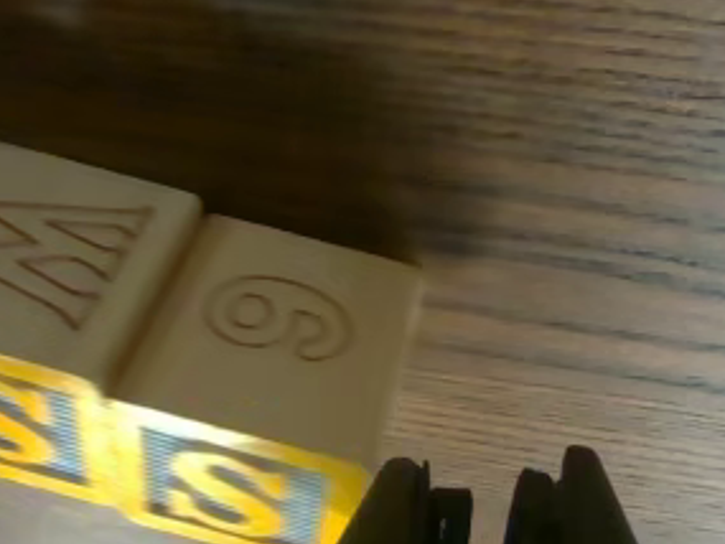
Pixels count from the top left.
The depth of the point at (685, 306) is 4.1 inches.
Given the point at (354, 245) and the point at (591, 59), the farther one from the lens is the point at (354, 245).
Along the camera's viewing axis, the point at (395, 169) is 3.9 inches out.
Of the pair the point at (125, 423) and the point at (479, 502), the one farther out is the point at (479, 502).
From the look of it, the point at (387, 113) is 3.7 inches from the camera.
A string stretched from the point at (395, 169) to the point at (354, 245) would measure 0.6 inches.
